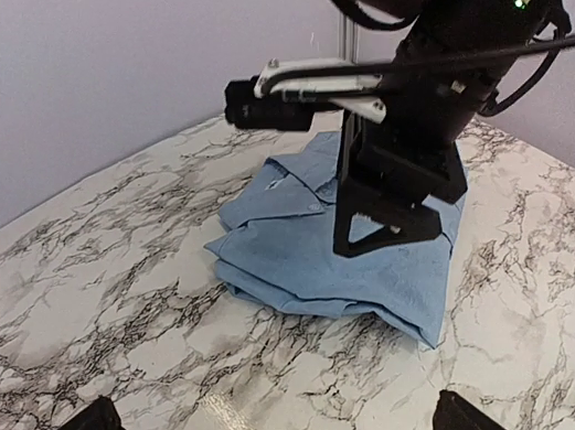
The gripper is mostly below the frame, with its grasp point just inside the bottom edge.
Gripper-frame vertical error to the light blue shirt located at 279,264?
down: 9 centimetres
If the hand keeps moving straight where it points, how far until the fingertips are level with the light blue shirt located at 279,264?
24 centimetres
